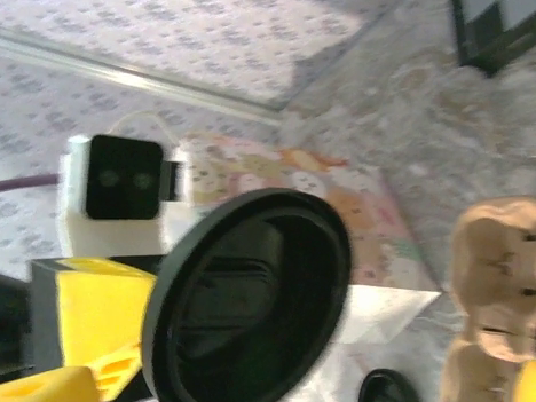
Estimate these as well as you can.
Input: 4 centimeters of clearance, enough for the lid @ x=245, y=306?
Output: no
